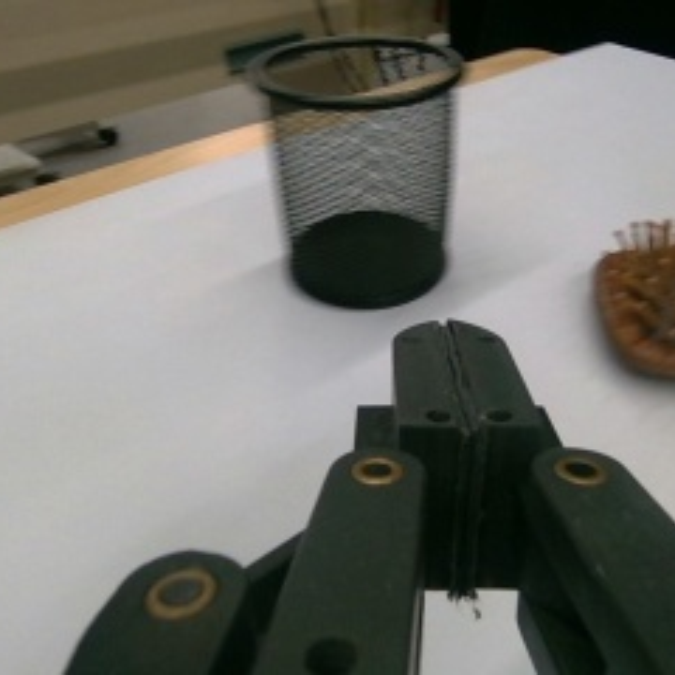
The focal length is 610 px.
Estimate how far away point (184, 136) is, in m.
1.99
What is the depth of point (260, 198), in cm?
37.9
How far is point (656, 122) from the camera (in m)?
0.44
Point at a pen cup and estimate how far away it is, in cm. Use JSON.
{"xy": [381, 158], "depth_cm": 24.3}
